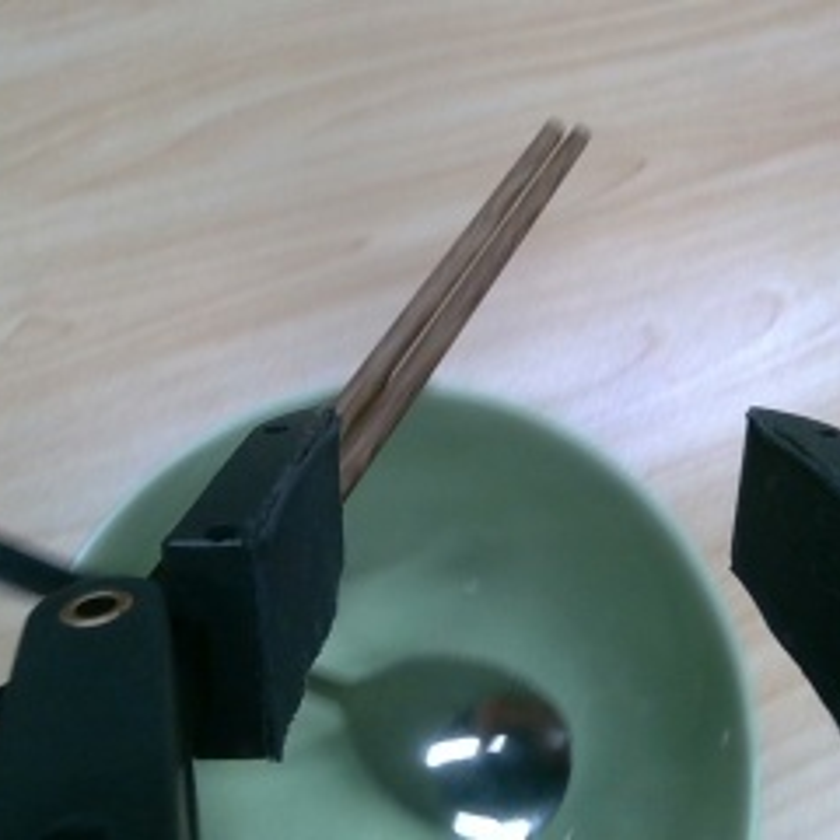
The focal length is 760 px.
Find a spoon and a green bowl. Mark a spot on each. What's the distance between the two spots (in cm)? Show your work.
Spoon: pixel (456, 733), depth ≈ 15.4 cm
Green bowl: pixel (523, 568), depth ≈ 17.2 cm
Difference across the image ≈ 3.4 cm
Depth difference = 17.2 − 15.4 = 1.8 cm
Total distance = √(difference across the image² + depth difference²) = √(3.4² + 1.8²) = 3.8 cm
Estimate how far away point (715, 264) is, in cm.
24.1
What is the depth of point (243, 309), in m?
0.230
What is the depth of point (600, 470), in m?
0.140
